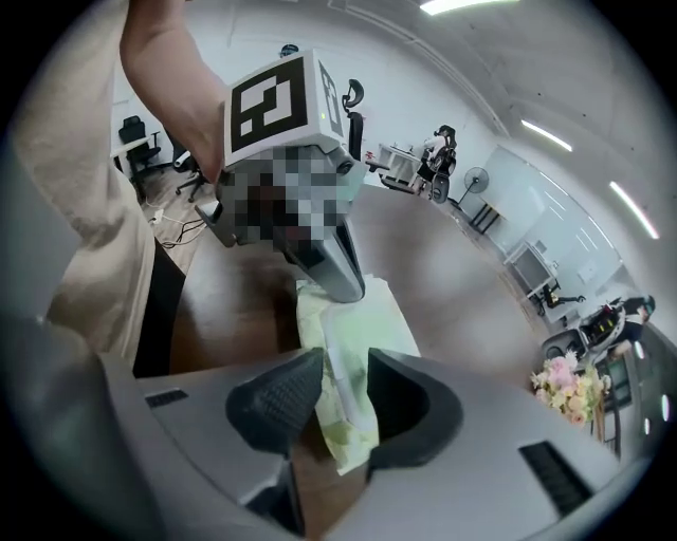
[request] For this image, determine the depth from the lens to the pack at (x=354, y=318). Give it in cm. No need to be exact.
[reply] 14 cm
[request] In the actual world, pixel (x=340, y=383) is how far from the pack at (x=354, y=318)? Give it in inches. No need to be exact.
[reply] 2 in
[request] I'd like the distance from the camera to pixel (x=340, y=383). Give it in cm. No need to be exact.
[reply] 10 cm
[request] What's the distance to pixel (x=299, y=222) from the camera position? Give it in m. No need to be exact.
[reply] 0.11 m
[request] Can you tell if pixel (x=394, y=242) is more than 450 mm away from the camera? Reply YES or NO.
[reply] NO
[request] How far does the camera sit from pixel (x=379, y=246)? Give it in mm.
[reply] 322 mm
